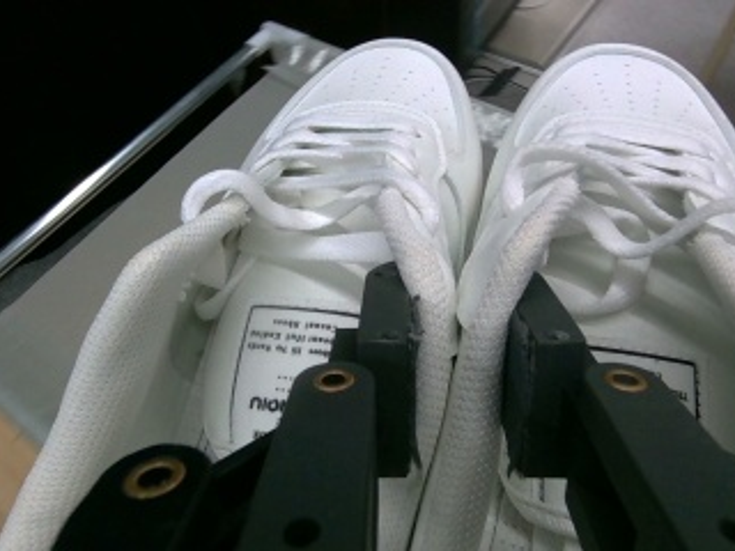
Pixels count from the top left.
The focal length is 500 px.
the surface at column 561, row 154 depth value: 12.3 cm
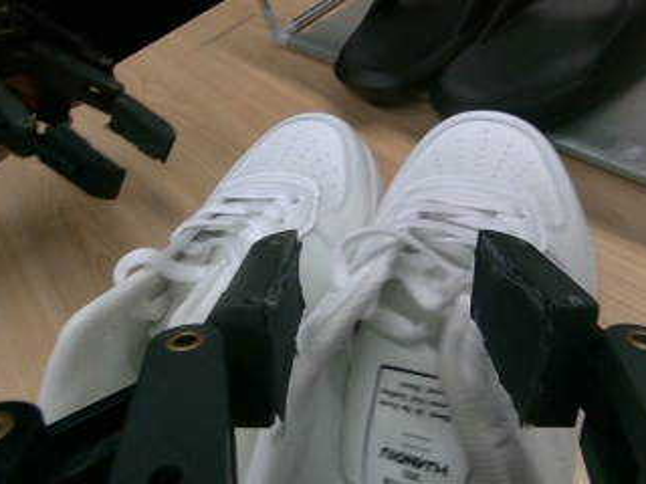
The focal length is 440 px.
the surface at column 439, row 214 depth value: 16.5 cm
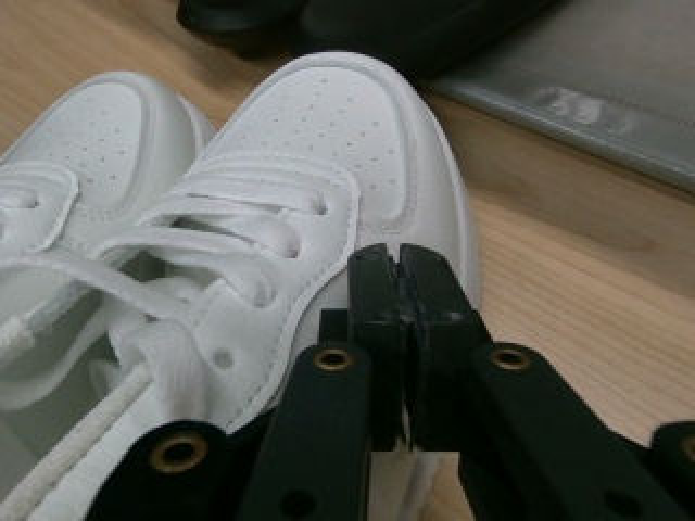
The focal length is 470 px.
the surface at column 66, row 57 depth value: 33.6 cm
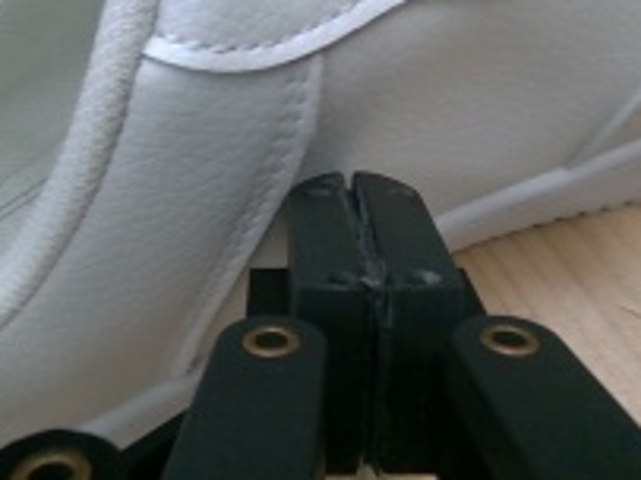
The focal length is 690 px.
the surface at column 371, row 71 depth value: 9.0 cm
